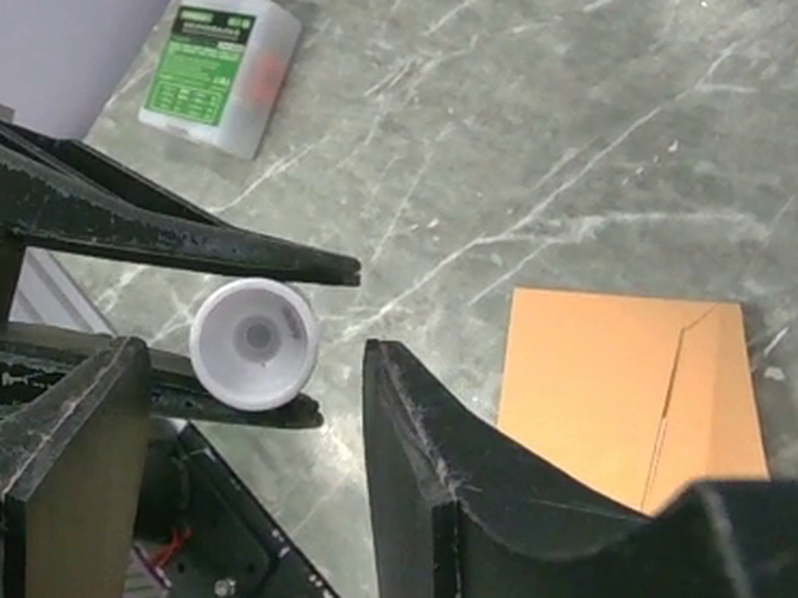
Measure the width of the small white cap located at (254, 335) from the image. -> 2.0 cm
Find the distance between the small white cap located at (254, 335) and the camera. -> 14.6 cm
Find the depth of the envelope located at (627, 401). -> 48.6 cm
